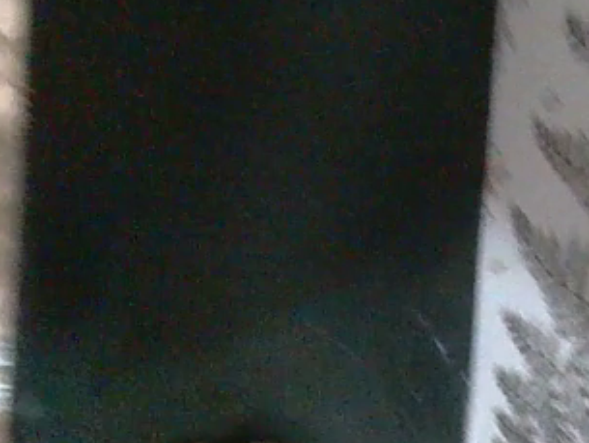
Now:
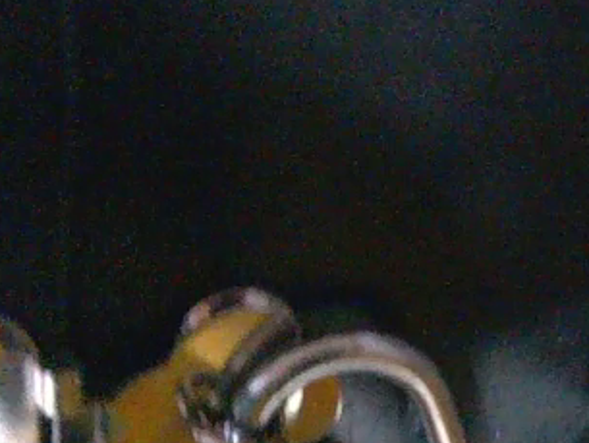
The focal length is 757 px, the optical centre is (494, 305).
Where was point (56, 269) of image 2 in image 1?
moved
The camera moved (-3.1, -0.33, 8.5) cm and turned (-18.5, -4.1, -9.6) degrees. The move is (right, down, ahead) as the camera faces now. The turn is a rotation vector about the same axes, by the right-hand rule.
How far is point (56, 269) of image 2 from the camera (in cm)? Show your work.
Match in image 1: it moved, so can't triangulate
Estimated depth ≈ 8.0 cm
